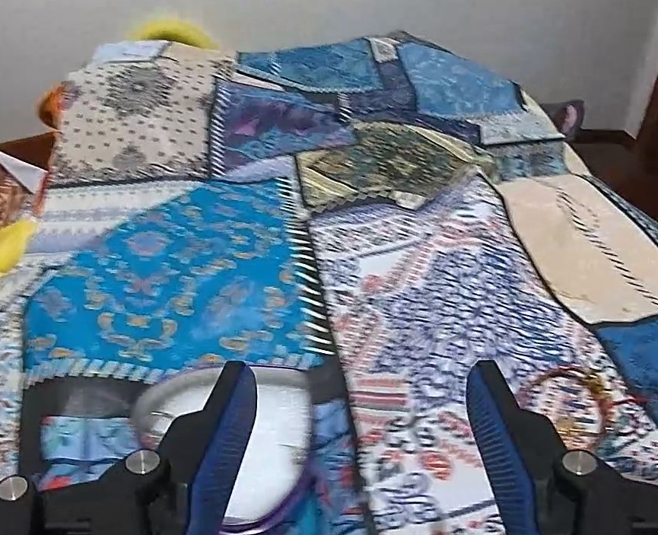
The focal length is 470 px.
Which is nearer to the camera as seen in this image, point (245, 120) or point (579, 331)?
point (579, 331)

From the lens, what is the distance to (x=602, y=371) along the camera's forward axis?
0.242 metres

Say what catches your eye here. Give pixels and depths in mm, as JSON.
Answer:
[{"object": "patchwork bedspread", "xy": [225, 266], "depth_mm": 346}]

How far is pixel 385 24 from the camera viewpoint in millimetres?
1424

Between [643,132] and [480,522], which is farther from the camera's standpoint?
[643,132]

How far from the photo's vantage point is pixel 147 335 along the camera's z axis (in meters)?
0.304

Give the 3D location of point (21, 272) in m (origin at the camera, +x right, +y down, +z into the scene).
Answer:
(-0.332, 0.008, 0.425)

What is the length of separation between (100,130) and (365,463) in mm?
546

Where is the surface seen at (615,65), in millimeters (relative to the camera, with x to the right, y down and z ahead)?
(1296, -921, 1696)

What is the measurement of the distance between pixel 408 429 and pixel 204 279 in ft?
0.620

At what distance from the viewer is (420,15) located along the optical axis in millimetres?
1419

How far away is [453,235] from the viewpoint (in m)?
0.337

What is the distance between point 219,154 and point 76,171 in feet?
0.649

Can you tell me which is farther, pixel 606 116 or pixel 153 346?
pixel 606 116

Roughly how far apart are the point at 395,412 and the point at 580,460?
172mm

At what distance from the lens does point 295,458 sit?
22.0 centimetres

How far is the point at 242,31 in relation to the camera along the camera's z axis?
4.386ft

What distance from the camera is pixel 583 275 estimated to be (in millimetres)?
337
